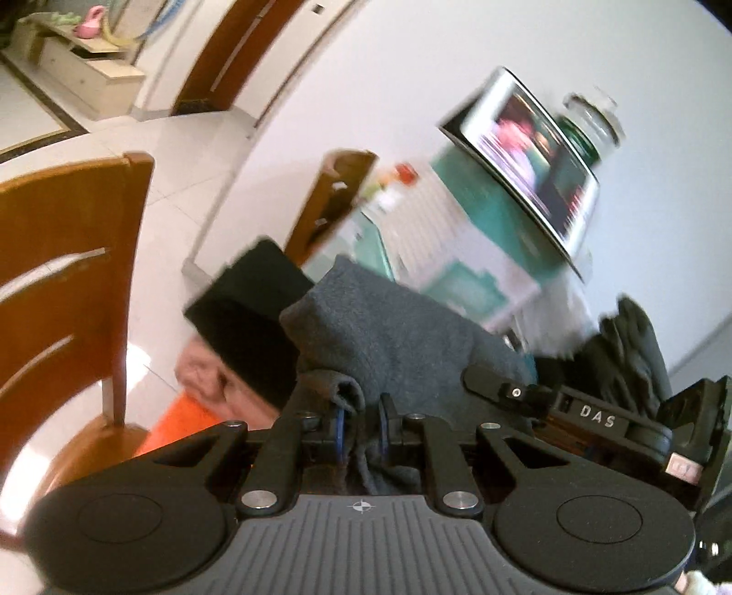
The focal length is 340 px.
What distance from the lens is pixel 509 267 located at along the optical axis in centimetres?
35.6

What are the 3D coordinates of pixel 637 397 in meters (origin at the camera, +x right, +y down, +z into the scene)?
(0.518, 0.152, 0.478)

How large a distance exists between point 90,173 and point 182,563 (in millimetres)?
331

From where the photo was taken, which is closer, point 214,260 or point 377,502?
point 377,502

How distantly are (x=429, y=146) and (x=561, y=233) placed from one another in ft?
2.228

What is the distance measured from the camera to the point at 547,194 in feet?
1.070

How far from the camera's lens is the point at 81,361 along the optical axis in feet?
1.110

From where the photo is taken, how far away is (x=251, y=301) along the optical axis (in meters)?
0.241

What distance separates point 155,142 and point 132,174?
6.947 ft

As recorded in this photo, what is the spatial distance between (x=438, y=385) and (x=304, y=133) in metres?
0.991

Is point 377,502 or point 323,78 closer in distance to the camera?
point 377,502

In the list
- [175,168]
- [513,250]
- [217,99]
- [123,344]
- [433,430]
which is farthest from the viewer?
[217,99]

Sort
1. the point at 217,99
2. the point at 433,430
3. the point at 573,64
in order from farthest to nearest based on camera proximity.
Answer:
the point at 217,99 > the point at 573,64 > the point at 433,430

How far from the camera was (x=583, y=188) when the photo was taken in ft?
1.150

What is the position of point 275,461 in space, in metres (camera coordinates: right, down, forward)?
(-0.020, 0.033, 0.072)

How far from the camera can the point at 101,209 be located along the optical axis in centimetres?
25.5

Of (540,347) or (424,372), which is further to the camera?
(540,347)

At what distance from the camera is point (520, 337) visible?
30.01 inches

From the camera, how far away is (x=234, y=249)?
1.218m

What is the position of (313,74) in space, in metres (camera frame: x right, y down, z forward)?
(-0.145, -0.716, 0.821)

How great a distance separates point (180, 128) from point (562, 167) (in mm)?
2652

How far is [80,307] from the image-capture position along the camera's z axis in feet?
0.972

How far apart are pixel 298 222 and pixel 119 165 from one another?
37.1cm
